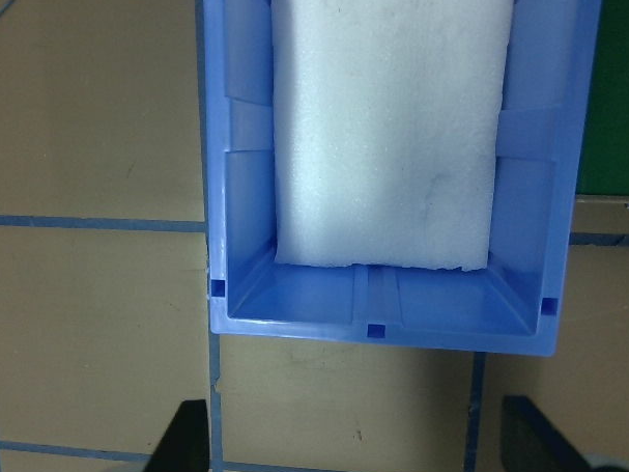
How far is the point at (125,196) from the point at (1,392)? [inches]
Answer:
About 10 in.
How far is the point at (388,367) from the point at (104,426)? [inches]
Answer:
About 11 in.
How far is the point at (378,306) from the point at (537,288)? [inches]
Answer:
About 4 in.
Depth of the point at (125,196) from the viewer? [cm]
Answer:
About 43 cm.
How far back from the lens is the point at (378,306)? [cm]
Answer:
About 31 cm.
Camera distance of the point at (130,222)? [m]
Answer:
About 0.43 m.
